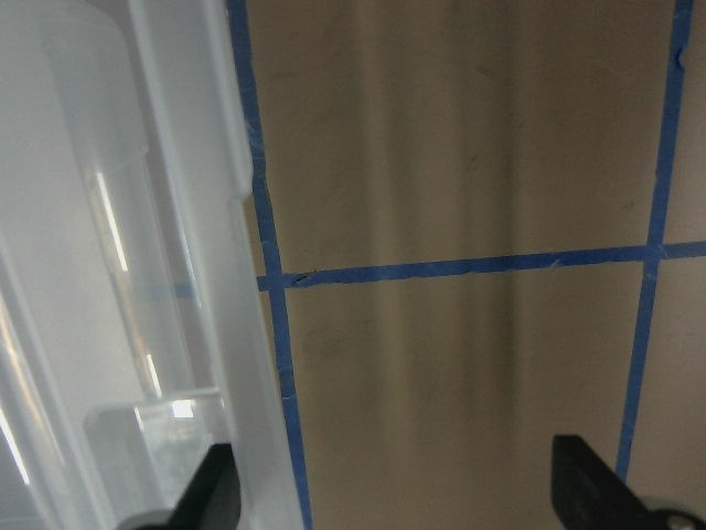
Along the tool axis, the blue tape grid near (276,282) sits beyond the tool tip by 16.4 cm.
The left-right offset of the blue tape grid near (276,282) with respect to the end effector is 6.2 cm left.
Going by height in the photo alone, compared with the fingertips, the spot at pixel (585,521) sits lower.
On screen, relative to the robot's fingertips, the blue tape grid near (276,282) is higher.
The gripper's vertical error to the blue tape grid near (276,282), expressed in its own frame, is 2.9 cm up.
